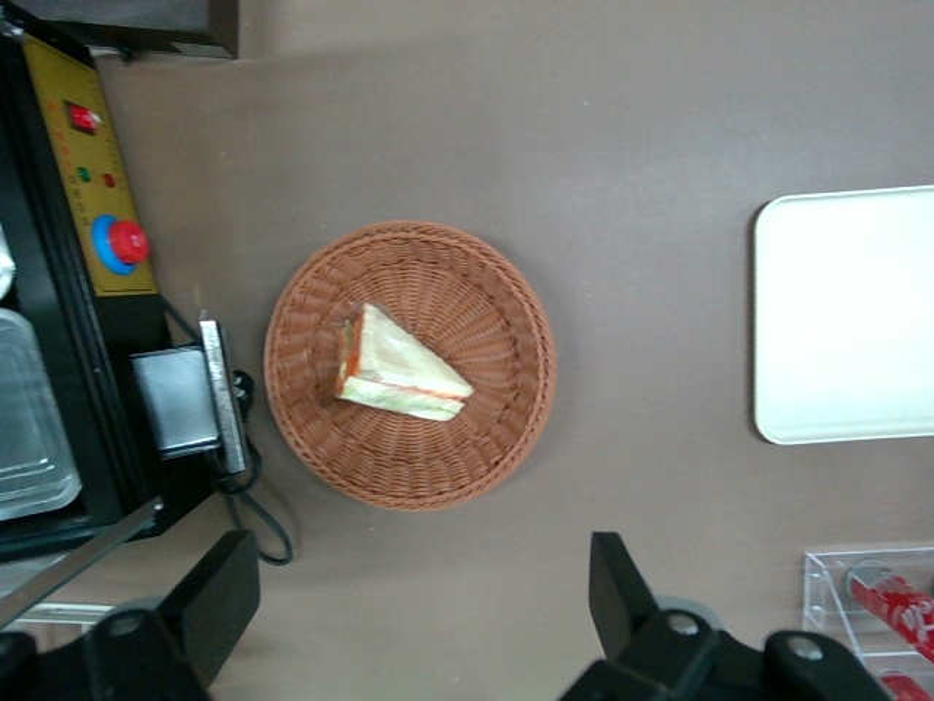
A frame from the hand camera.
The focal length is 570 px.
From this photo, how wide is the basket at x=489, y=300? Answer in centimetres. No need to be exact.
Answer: 29 centimetres.
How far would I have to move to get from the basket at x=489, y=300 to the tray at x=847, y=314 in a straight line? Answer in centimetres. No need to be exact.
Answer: 38 centimetres.
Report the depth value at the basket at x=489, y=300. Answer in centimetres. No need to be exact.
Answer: 59 centimetres.
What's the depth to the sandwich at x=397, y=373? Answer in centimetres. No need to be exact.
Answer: 51 centimetres.
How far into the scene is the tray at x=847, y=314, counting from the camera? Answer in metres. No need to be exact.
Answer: 0.60 metres.
